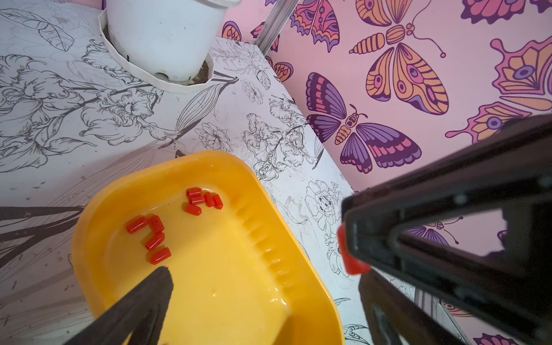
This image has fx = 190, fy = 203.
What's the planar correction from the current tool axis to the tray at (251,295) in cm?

That's 1.7 cm to the left and 14.2 cm down.

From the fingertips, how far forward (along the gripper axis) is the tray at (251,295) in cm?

Approx. 8.0 cm.

